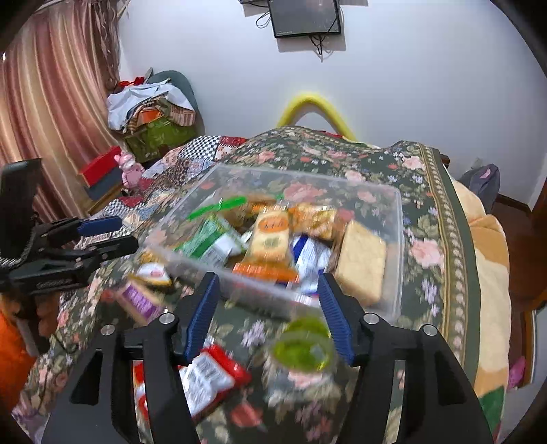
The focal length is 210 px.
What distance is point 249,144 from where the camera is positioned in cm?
55.4

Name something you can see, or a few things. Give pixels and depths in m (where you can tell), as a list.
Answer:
- red-and-white packet (212, 372): 0.144 m
- floral bedspread (427, 259): 0.211 m
- green jelly cup (302, 348): 0.140 m
- clear plastic bin (396, 211)

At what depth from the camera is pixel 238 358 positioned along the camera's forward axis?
0.172m

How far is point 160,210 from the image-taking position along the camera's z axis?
1.228 ft

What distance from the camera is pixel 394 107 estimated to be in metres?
0.969

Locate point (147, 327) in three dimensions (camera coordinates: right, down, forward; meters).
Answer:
(-0.047, 0.040, 0.067)

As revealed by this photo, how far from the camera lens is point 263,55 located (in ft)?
3.369

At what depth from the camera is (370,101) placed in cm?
101.5

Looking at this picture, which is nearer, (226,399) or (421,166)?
(226,399)

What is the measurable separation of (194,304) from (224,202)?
0.519 ft

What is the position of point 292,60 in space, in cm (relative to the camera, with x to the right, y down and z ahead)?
(15.2, -102.7, 100.1)

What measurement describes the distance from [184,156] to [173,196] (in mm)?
643

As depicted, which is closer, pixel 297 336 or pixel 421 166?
pixel 297 336

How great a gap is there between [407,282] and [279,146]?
0.389 meters

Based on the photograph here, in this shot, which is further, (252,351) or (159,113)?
(159,113)

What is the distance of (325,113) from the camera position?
1.192m

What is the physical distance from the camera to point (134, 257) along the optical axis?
300mm

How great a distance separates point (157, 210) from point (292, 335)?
0.349 metres
